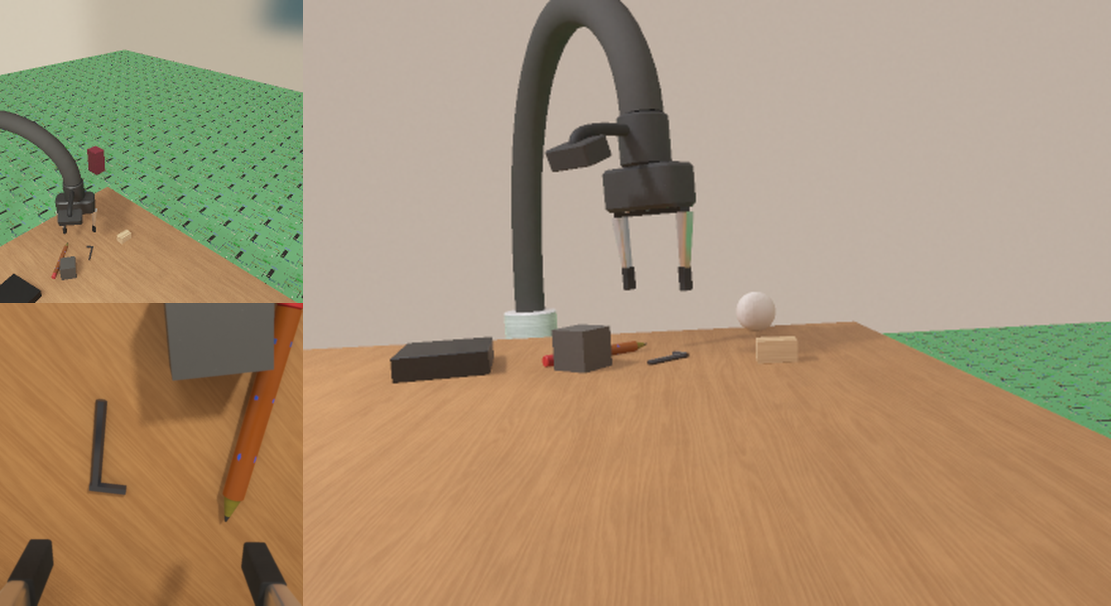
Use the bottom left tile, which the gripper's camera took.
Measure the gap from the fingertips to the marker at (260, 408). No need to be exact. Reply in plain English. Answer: Estimated at 10 cm.
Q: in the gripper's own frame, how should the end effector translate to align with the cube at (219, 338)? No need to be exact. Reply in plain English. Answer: Just 3 cm right and 9 cm up.
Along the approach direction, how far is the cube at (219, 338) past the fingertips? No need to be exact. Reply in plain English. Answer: 3 cm forward.
